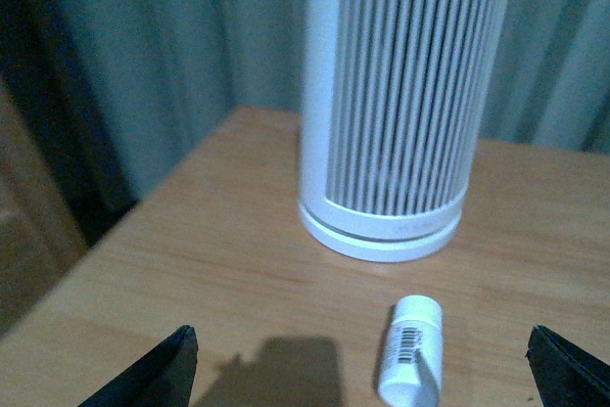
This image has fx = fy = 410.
| the tiny white plastic medicine bottle vertical offset from gripper line, gripper frame | down 2.6 in |
| axial distance tip to the tiny white plastic medicine bottle | 2.2 in |
| the tiny white plastic medicine bottle L/R of the jaws | right |
